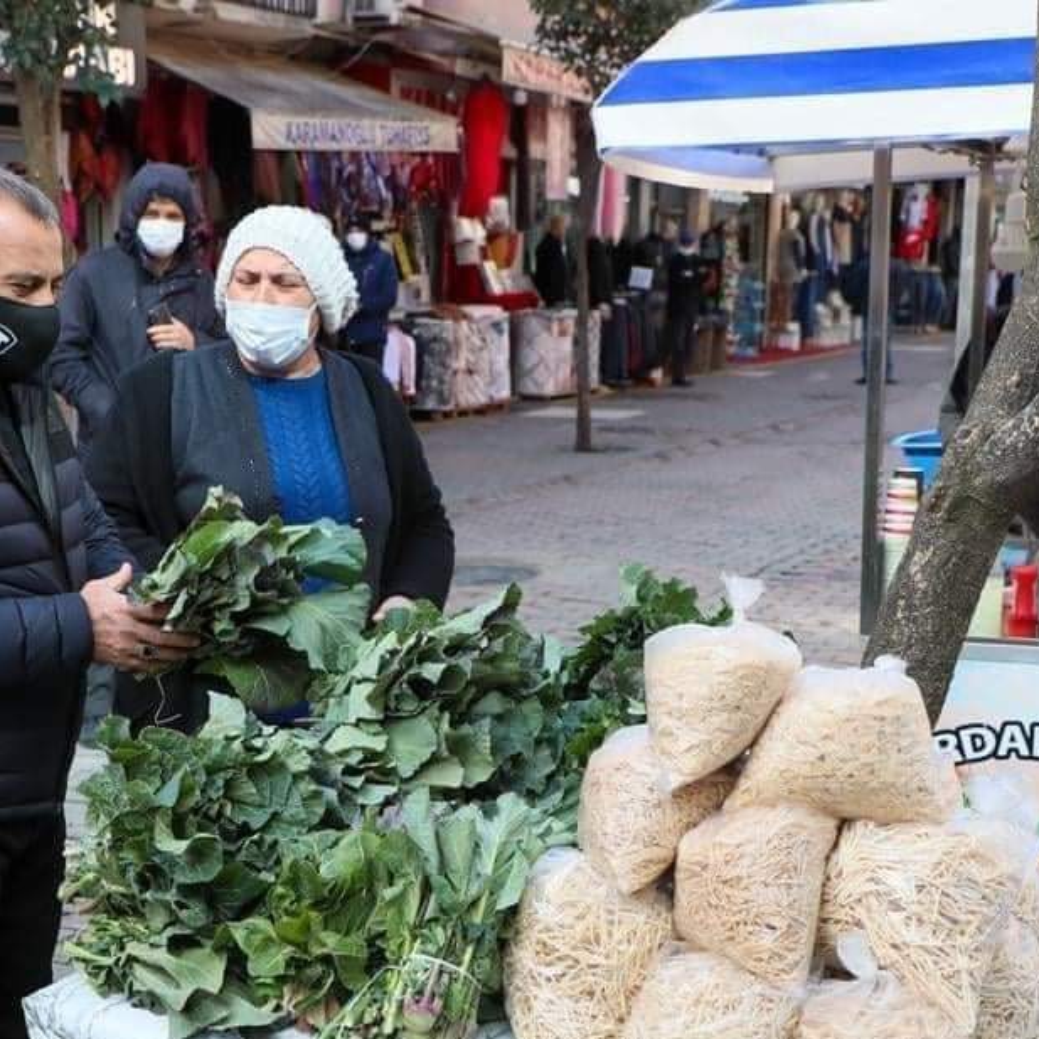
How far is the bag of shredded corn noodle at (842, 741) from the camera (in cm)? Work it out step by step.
Edge pixels: (724, 805), (962, 805)
Physical size ≈ 29.0 cm
Size in pixels = 962 - 724 = 238 px
Focal length ≈ 1730 px
Depth = focal length · physical size / size in pixels = 1730 · 29.0 / 238 = 210.8 cm
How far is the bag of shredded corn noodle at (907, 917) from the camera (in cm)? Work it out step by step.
Edge pixels: (907, 824), (907, 1038)
Physical size ≈ 25.6 cm
Size in pixels = 1038 - 824 = 214 px
Depth = focal length · physical size / size in pixels = 1730 · 25.6 / 214 = 207.0 cm
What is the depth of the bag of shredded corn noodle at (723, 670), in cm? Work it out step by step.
Edge pixels: (653, 757), (795, 642)
Physical size ≈ 22.7 cm
Size in pixels = √((795 - 653)² + (757 - 642)²) = 183 px
Depth = focal length · physical size / size in pixels = 1730 · 22.7 / 183 = 214.6 cm
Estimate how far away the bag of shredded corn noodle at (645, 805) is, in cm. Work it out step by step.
Edge pixels: (722, 770), (621, 892)
Physical size ≈ 19.9 cm
Size in pixels = √((722 - 621)² + (892 - 770)²) = 158 px
Depth = focal length · physical size / size in pixels = 1730 · 19.9 / 158 = 217.9 cm
